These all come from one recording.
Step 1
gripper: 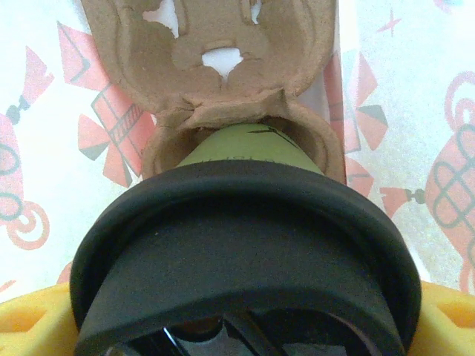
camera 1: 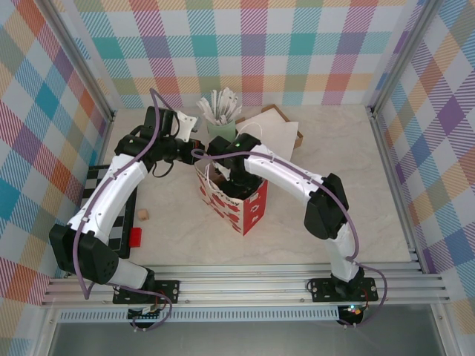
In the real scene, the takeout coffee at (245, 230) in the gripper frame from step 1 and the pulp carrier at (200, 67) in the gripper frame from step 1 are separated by 13.2 centimeters, point to point.
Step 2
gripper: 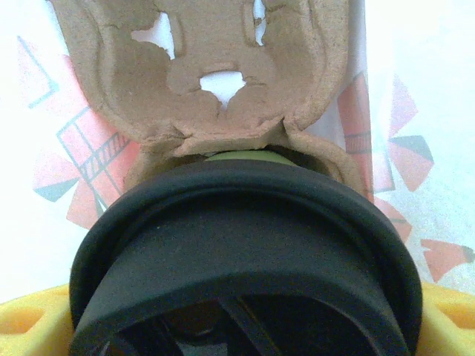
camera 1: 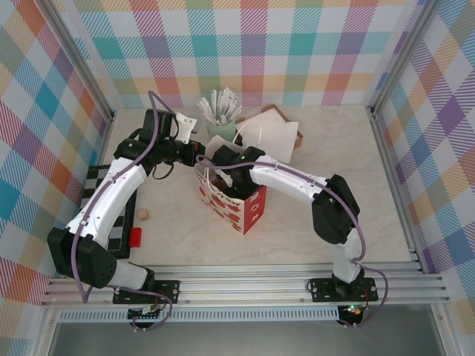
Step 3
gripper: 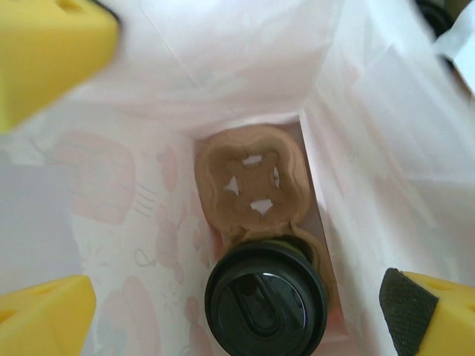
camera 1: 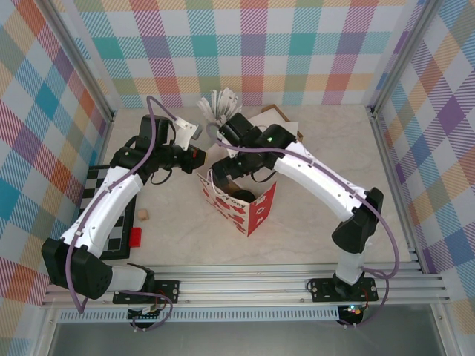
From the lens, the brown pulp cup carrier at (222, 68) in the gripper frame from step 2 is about 13.8 centimeters away.
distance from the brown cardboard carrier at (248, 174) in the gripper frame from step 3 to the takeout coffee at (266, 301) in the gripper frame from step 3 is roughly 14.4 centimeters
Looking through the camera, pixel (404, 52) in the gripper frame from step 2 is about 13.3 centimeters away.
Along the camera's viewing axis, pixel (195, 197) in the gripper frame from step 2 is 6.5 centimeters out.
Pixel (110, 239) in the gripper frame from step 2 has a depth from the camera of 6.8 centimeters.
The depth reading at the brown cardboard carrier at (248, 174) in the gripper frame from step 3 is 31.4 centimeters.
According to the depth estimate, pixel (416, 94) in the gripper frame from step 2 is 13.7 centimeters from the camera.
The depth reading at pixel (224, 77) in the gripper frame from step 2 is 14.2 centimeters.
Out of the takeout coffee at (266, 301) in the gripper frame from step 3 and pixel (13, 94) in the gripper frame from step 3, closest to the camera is pixel (13, 94) in the gripper frame from step 3.
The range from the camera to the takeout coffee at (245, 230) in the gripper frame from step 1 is 5.5 centimeters.
